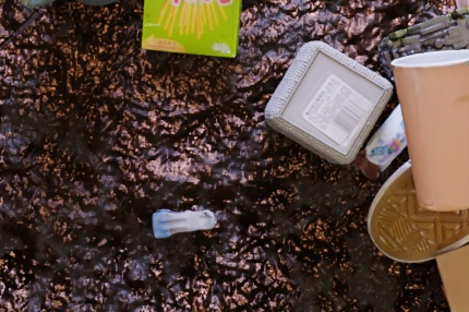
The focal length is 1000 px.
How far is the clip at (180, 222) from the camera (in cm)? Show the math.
Opposite edges: (152, 226), (215, 214)
Real size ≈ 5.9 cm
Size in pixels = √((215 − 152)² + (226 − 214)²) = 64 px
Depth = focal length × real size ÷ size in pixels = 1000 × 5.9 ÷ 64 = 92.2 cm
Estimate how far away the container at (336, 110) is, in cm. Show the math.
Opposite edges: (283, 76), (373, 129)
Real size ≈ 9.0 cm
Size in pixels = √((373 − 283)² + (129 − 76)²) = 104 px
Depth = focal length × real size ÷ size in pixels = 1000 × 9.0 ÷ 104 = 86.5 cm
